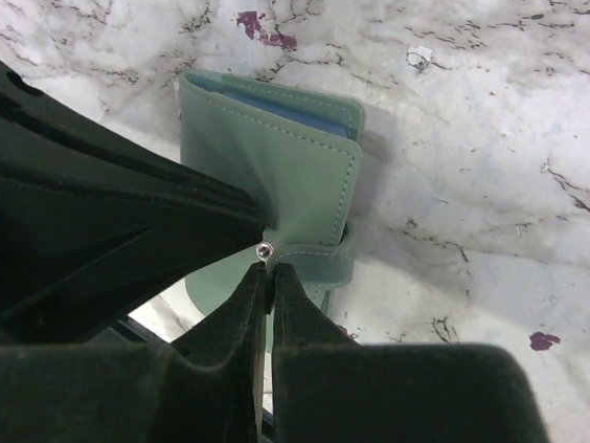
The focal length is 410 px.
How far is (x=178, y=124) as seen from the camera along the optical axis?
0.601 feet

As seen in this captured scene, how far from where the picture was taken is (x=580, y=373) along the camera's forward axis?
14.2 cm

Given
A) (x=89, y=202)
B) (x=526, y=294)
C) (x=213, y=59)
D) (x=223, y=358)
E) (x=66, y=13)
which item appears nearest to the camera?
(x=223, y=358)

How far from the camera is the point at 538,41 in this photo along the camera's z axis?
107mm

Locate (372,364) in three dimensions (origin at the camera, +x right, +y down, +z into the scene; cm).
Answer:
(0.6, 1.1, 3.3)

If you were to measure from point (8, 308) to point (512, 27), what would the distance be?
152mm

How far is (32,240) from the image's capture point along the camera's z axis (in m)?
0.105

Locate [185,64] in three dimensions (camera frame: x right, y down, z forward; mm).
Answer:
(-45, -64, 167)

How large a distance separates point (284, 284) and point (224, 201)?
0.112ft

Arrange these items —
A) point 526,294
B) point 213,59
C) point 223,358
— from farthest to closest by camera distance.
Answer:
1. point 213,59
2. point 526,294
3. point 223,358

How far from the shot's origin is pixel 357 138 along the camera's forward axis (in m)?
0.141

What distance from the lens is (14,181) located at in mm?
92

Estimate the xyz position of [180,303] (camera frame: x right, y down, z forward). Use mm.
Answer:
(-69, 49, 247)

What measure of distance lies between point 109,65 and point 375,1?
12.9 cm

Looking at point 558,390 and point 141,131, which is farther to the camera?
point 141,131

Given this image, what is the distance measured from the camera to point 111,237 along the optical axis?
11.6 cm

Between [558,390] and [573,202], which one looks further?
[558,390]

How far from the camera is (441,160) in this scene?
0.134 meters

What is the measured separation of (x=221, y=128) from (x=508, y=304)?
4.67 inches

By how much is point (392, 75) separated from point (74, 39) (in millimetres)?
155

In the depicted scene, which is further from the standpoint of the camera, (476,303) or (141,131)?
(141,131)

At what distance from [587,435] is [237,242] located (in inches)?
5.77

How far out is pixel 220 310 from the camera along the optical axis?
10.0cm
